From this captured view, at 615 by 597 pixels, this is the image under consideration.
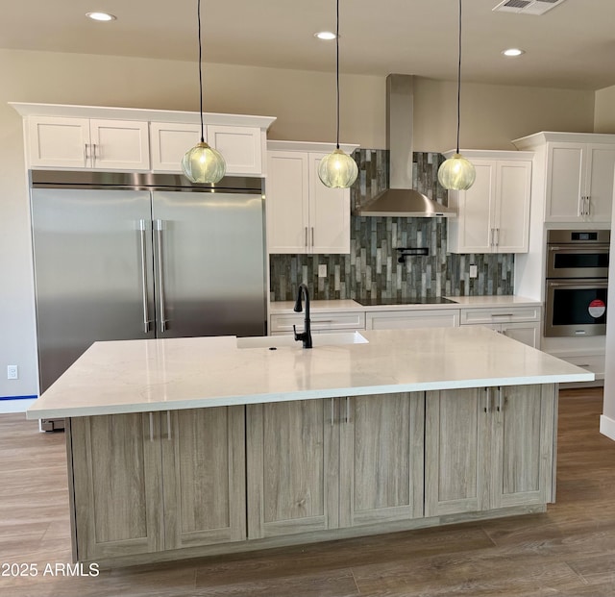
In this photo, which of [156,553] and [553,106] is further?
[553,106]

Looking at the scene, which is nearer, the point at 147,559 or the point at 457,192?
the point at 147,559

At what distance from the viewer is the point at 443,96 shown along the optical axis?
504cm

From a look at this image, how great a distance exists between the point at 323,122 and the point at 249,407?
10.8 ft

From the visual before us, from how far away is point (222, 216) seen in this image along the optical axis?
4094mm

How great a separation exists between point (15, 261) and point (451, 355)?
12.1ft

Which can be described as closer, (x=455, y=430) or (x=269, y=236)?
(x=455, y=430)

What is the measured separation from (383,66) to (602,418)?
3.39 m

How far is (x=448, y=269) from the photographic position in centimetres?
524

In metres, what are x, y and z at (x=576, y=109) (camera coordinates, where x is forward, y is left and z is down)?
(5.33, -2.73, -1.93)

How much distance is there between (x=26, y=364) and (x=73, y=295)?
1056mm

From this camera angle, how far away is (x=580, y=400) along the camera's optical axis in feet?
15.6

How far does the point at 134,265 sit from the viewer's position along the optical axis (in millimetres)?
3992

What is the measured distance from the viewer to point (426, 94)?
5.00m

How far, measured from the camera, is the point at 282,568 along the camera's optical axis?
7.76 ft

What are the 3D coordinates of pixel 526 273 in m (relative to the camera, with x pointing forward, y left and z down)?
(5.16, -2.15, -0.25)

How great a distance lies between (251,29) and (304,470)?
3.00 m

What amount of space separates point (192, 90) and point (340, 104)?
133cm

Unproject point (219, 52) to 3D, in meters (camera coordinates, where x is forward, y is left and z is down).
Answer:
(4.22, 0.71, -1.98)

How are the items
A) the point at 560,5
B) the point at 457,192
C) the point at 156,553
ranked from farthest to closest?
the point at 457,192, the point at 560,5, the point at 156,553

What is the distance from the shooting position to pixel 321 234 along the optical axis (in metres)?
4.65

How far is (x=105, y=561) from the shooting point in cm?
231

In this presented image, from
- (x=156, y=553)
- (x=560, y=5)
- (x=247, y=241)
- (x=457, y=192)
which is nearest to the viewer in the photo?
(x=156, y=553)
